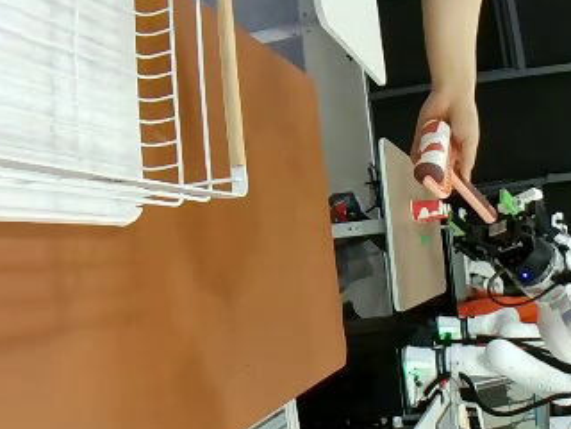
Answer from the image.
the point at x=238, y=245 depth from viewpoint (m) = 0.90
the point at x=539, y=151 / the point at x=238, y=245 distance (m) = 2.92
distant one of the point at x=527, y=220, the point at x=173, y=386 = point at x=527, y=220
